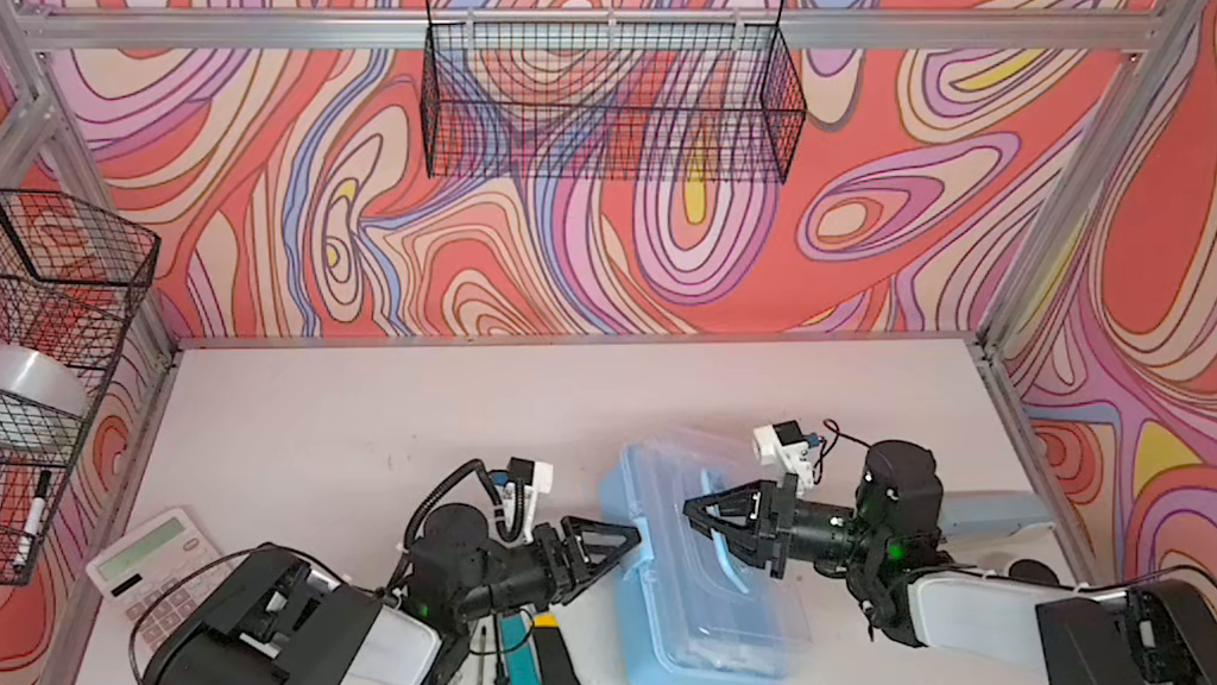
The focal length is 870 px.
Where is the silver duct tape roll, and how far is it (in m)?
(35, 401), 0.714 m
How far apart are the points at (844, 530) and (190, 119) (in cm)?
85.2
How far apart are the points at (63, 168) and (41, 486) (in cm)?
45.9
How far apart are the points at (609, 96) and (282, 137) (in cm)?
39.2
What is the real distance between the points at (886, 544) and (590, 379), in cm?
58.4
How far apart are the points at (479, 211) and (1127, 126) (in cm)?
76.8
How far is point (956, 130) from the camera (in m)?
1.049
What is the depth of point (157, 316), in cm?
122.3
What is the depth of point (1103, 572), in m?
1.052
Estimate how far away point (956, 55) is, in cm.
98.0
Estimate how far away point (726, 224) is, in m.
1.153
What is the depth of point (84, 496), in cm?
107.4
